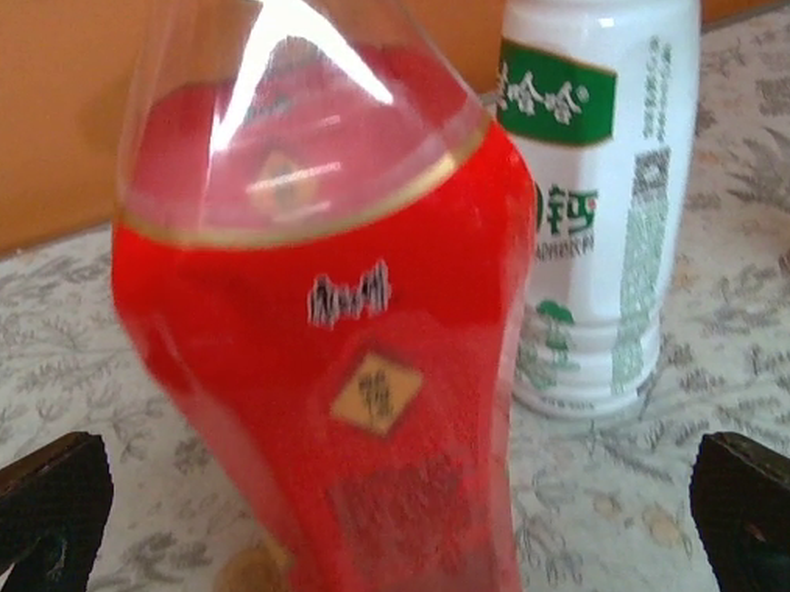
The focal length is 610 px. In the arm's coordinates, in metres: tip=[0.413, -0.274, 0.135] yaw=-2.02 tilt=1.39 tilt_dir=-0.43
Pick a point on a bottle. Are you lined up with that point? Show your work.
Bottle: at (323, 223)
Going straight down, the gripper lands at: (399, 463)
Offset right in the image ≈ -0.004 m
Offset up in the image ≈ 0.000 m
Image right, in the arm's axes = (cos(yaw), sin(yaw)) = (cos(-2.02), sin(-2.02)) = (-0.434, -0.901)
Image up, in the arm's axes = (-sin(yaw), cos(yaw)) = (0.901, -0.434)
Move = offset right * image right + offset up * image up = -0.004 * (-0.434, -0.901) + 0.000 * (0.901, -0.434) = (0.002, 0.004) m
New position = tip + move = (0.413, -0.274) + (0.002, 0.004) = (0.415, -0.270) m
Length of the move = sqrt(0.002^2 + 0.004^2) = 0.004 m
Lined up (within 0.02 m)? 0.004 < 0.02, so yes
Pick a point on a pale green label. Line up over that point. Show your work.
Pale green label: at (555, 98)
Going straight down, the gripper lands at: (399, 463)
Offset right in the image ≈ 0.045 m
Offset up in the image ≈ 0.100 m
Image right, in the arm's axes = (cos(yaw), sin(yaw)) = (cos(-2.02), sin(-2.02)) = (-0.434, -0.901)
Image up, in the arm's axes = (-sin(yaw), cos(yaw)) = (0.901, -0.434)
Move = offset right * image right + offset up * image up = 0.045 * (-0.434, -0.901) + 0.100 * (0.901, -0.434) = (0.071, -0.084) m
New position = tip + move = (0.413, -0.274) + (0.071, -0.084) = (0.484, -0.358) m
Length of the move = sqrt(0.071^2 + (-0.084)^2) = 0.110 m
Lined up before moving (within 0.02 m)? 0.110 >= 0.02, so no
